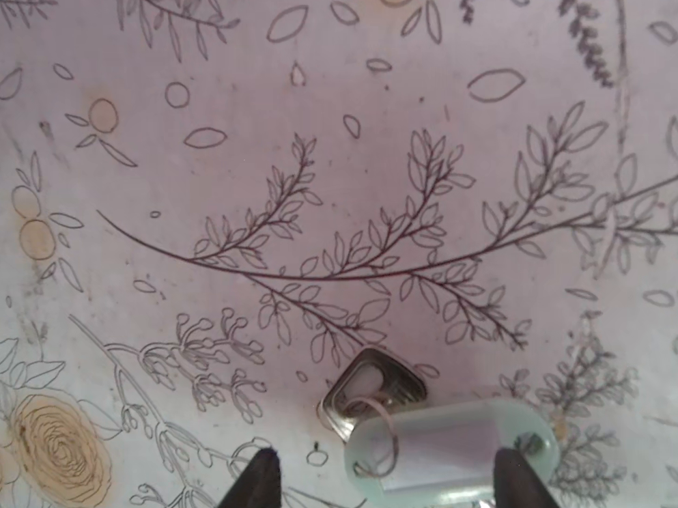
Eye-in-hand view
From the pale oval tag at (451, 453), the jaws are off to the left as seen in the photo.
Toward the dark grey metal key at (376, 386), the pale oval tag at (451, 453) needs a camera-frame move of 17 millimeters left, 10 millimeters up and 10 millimeters forward.
